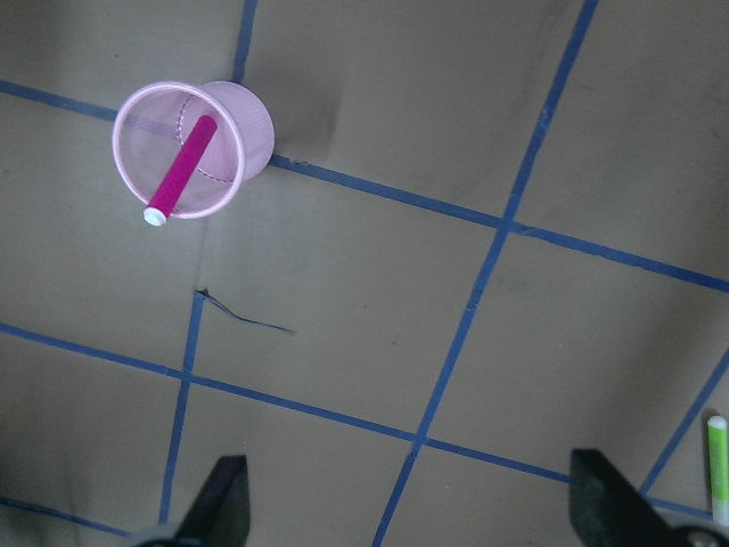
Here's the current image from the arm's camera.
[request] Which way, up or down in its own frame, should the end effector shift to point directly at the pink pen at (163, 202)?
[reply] Move the gripper up.
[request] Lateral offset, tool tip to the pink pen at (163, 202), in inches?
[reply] 5.5 inches to the left.
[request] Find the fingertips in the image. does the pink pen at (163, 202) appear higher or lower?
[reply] In the image, the pink pen at (163, 202) appears higher than the fingertips.
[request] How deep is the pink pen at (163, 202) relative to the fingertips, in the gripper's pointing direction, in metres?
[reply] About 0.182 metres along the axis.
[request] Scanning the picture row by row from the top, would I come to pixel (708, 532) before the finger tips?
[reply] No.
